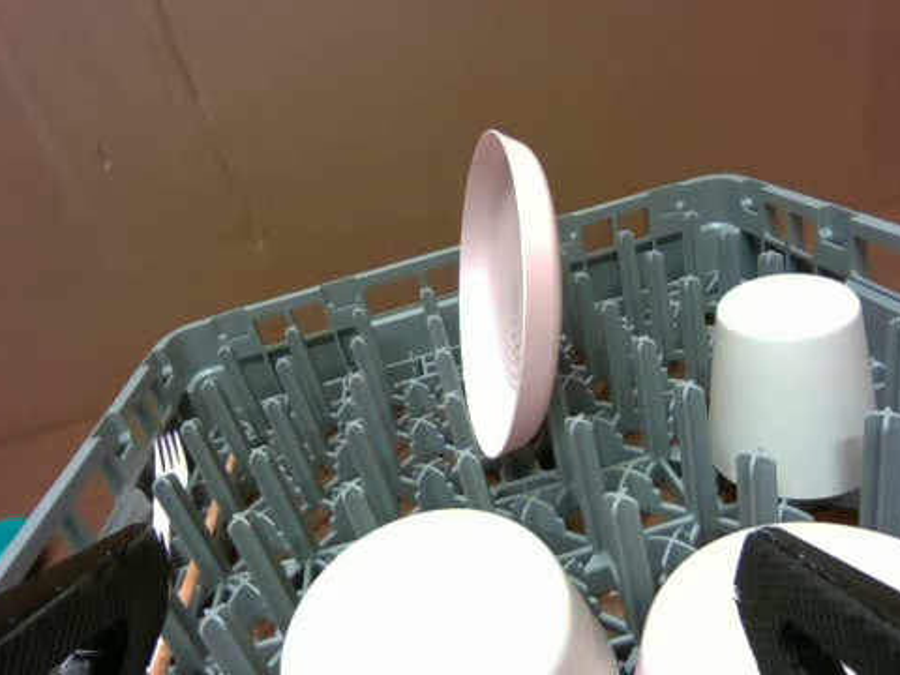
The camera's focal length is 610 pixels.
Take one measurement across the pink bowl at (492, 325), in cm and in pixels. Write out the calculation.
Physical size: about 14.9 cm
Opposite edges: (510, 139), (510, 449)
Apparent size = 449 - 139 = 310 px
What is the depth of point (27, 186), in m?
0.548
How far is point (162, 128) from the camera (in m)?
0.537
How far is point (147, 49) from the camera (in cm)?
51.0
